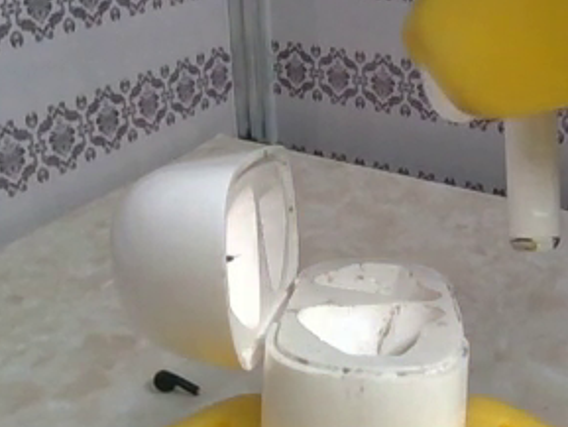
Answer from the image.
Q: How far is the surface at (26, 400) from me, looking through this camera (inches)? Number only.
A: 21.0
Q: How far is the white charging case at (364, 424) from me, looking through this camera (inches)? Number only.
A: 2.7
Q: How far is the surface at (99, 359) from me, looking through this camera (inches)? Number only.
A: 22.4
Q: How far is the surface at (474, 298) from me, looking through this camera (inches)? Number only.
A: 24.1
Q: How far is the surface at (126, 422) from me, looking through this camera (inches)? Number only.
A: 20.0
